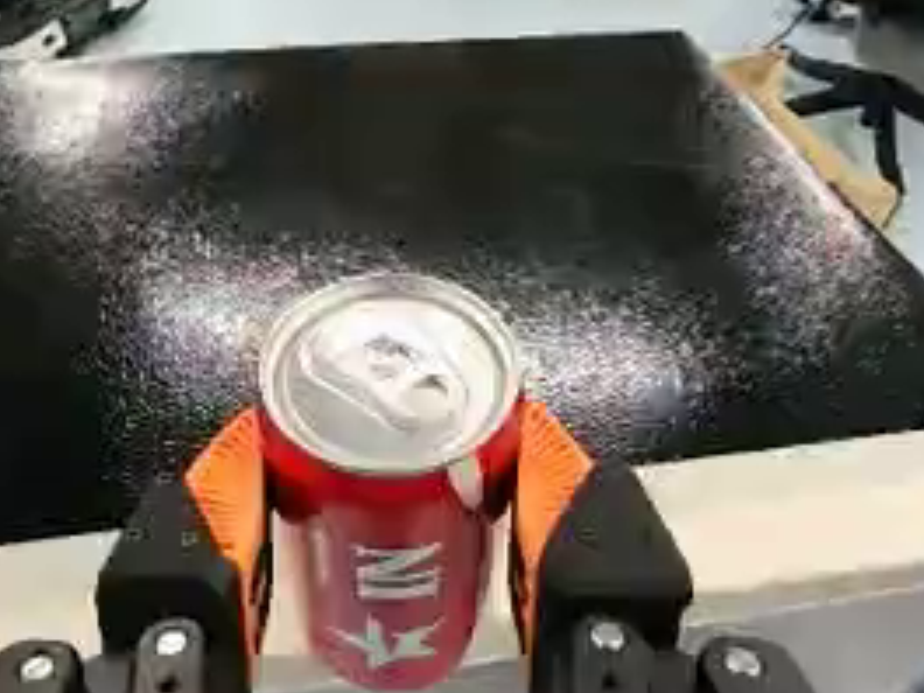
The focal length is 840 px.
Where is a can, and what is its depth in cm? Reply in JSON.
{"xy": [393, 369], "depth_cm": 16.5}
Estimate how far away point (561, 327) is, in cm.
34.7
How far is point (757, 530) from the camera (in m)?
0.28
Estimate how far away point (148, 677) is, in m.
0.12
